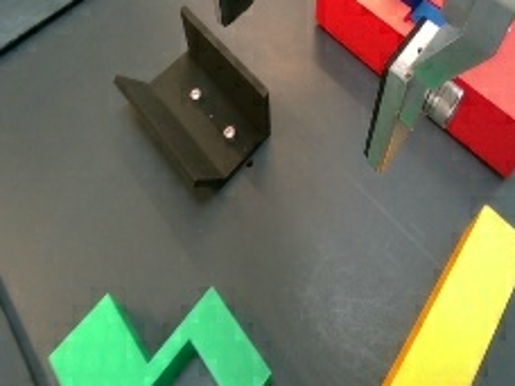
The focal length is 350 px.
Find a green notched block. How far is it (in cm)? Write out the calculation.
Position in the image: (109, 382)
Opposite edges: (50, 360), (260, 360)
Apparent size = 260 − 50 = 210 px
Actual size ≈ 13.8 cm
Distance = focal length × actual size / apparent size = 350 × 13.8 / 210 = 23.0 cm
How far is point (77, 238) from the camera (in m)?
0.297
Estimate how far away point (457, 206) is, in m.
0.311
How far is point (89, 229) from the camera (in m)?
0.301
